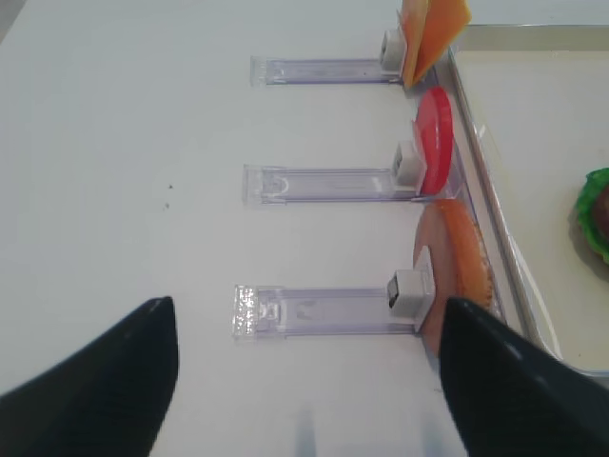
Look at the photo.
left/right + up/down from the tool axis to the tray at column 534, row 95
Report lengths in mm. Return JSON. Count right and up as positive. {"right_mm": 228, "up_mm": 4}
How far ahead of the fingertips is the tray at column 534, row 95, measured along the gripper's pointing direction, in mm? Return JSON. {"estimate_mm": 368}
